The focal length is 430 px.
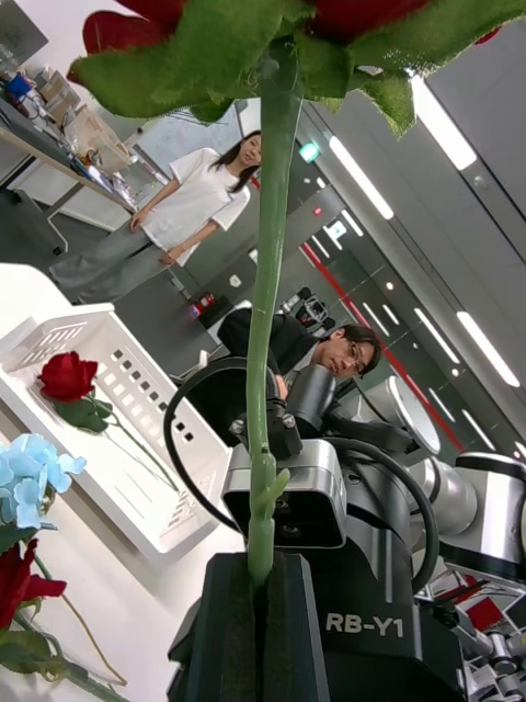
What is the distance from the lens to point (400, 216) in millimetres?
5139

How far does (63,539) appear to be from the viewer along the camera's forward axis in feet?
1.60

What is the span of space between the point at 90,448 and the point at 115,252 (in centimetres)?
220.8

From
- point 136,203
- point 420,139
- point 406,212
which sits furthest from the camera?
point 406,212

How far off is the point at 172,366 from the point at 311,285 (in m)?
2.40

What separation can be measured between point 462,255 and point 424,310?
3.038 feet

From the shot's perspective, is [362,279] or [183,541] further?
[362,279]

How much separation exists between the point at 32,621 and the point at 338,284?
5336 millimetres

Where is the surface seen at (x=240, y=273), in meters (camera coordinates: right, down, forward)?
(-0.267, -1.027, 5.683)

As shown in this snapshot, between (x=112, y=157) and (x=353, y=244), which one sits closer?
(x=112, y=157)

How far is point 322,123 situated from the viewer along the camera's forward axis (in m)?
5.16

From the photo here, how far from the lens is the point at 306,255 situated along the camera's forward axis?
5493 mm

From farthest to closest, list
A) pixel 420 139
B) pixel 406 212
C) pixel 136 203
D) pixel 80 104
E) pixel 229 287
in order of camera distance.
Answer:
pixel 229 287, pixel 406 212, pixel 420 139, pixel 136 203, pixel 80 104

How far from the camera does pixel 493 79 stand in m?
3.06

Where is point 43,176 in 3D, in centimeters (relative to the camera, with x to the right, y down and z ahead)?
(-162.3, -131.1, 318.0)

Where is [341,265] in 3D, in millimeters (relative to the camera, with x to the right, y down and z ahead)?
(1023, -1086, 5462)

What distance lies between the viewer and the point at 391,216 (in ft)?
16.97

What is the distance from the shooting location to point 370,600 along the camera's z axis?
17.3 centimetres

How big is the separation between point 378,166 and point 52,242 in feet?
11.52

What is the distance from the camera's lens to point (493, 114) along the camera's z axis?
128.98 inches

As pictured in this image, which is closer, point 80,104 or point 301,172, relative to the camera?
point 80,104

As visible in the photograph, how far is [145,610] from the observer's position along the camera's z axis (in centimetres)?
52.1

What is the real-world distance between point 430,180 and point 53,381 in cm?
448.8
